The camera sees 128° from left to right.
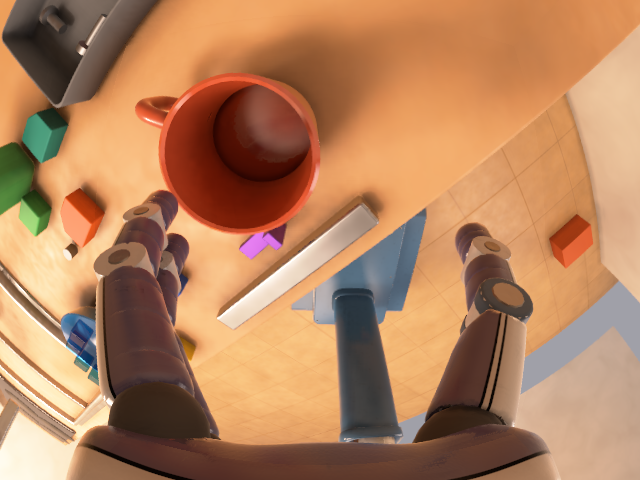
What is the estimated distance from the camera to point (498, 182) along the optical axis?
1.17m

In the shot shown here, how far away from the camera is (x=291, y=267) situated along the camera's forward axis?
0.833 ft

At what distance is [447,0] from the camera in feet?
0.49

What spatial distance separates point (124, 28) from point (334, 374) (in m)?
2.11

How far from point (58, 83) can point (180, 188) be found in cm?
18.3

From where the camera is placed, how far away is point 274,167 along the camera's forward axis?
219mm

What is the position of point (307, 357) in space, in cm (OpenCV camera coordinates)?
(-8.3, 78.0, 179.6)

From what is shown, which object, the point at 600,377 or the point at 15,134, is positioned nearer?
the point at 15,134

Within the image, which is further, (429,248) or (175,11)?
(429,248)

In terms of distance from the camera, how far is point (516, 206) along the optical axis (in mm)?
1234

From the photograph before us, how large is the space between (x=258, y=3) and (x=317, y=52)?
0.06m

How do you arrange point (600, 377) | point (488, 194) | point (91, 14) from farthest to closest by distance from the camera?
point (600, 377) → point (488, 194) → point (91, 14)

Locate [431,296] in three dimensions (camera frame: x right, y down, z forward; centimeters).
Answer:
(63.4, 32.1, 152.6)

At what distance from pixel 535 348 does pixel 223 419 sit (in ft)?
10.05

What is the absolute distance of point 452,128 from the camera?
206 millimetres

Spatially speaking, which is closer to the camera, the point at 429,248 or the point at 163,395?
the point at 163,395

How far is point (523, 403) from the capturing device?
2299 millimetres

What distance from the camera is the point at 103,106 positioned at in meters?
0.19

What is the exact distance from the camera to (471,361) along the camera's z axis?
2.26 inches

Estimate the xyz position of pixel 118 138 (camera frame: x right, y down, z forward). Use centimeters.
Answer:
(-18.3, -9.2, 20.5)

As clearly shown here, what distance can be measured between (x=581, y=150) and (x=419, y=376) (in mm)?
1916

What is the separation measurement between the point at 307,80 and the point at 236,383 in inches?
90.30

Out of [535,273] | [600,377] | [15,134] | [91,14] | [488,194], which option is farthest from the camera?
[600,377]
